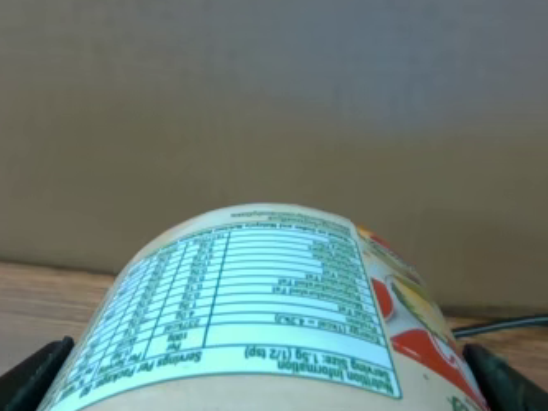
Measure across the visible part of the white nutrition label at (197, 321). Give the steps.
Physical span: about 4.2 cm
Edge pixels: (88, 332), (376, 304)
Apparent span = sqrt((376 - 88)^2 + (332 - 304)^2) = 289 px
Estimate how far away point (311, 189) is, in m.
0.24
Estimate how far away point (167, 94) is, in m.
0.22
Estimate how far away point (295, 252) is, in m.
0.08
